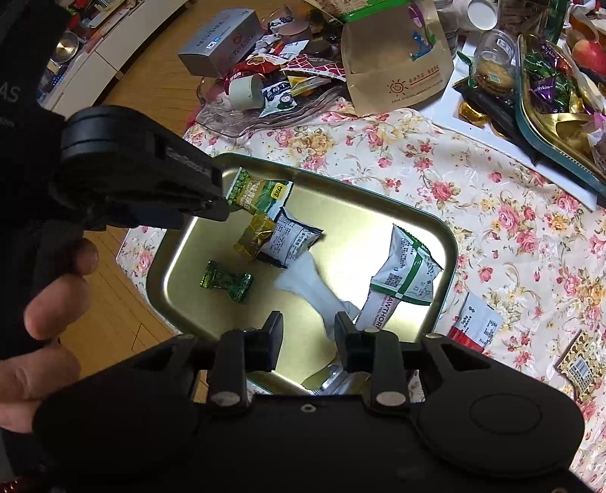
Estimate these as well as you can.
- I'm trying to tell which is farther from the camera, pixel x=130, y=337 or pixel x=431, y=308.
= pixel x=130, y=337
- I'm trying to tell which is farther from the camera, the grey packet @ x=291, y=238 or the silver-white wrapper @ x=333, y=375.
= grey packet
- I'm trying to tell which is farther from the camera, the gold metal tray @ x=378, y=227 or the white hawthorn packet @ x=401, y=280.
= gold metal tray
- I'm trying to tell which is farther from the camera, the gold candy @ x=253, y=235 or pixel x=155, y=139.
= gold candy @ x=253, y=235
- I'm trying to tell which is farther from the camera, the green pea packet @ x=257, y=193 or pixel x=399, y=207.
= green pea packet @ x=257, y=193
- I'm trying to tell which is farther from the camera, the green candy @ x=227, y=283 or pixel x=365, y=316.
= green candy @ x=227, y=283
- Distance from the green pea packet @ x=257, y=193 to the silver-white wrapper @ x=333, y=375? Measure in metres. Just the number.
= 0.205
